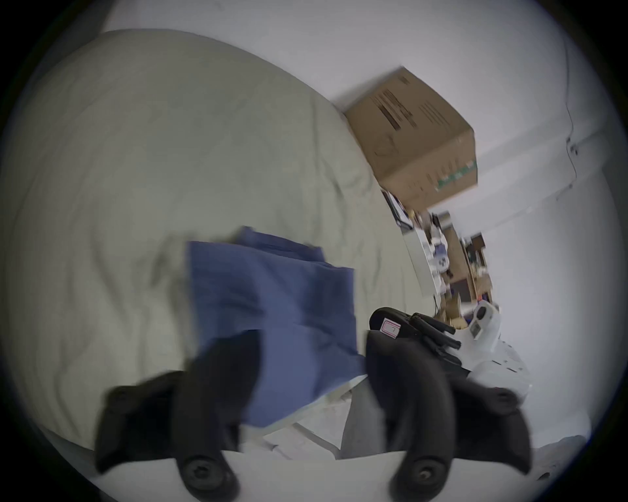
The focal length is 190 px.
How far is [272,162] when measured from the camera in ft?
1.031

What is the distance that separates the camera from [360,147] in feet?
2.655

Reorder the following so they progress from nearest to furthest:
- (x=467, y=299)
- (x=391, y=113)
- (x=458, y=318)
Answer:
(x=391, y=113)
(x=458, y=318)
(x=467, y=299)

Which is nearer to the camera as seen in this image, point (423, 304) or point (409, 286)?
point (409, 286)

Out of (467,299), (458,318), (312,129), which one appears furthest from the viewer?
(467,299)

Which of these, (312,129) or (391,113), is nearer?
(312,129)

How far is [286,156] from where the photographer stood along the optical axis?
34.9 centimetres

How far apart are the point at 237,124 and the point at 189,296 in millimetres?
318

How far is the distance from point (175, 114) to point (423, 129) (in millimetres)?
867

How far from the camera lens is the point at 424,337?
0.509ft

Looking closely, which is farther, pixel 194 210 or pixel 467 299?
pixel 467 299

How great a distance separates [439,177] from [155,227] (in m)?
1.042

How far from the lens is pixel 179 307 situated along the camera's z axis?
0.483 feet

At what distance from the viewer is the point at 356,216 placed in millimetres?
463

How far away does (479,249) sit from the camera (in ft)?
7.101

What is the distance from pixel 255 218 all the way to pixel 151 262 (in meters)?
0.149

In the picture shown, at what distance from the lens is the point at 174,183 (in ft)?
0.583

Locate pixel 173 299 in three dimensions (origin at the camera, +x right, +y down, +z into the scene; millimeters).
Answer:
(-139, 47, 145)

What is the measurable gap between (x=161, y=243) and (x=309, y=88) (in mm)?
1011

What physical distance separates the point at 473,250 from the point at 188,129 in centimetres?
334.3

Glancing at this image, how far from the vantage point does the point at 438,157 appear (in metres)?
0.608

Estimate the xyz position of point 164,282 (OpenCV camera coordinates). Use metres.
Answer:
(-0.148, 0.030, 0.144)

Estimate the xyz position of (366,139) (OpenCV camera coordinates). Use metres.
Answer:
(0.268, -0.583, 0.824)
